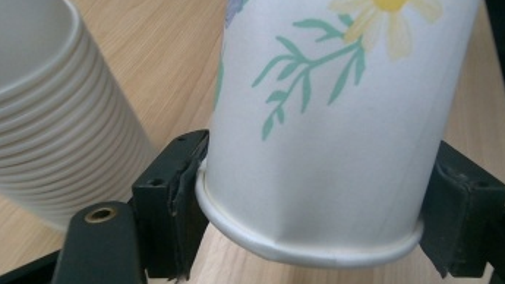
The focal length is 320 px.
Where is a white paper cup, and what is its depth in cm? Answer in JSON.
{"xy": [344, 50], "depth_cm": 5.3}
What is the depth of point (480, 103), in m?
0.235
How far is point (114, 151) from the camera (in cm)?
15.2
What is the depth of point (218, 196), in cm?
7.2
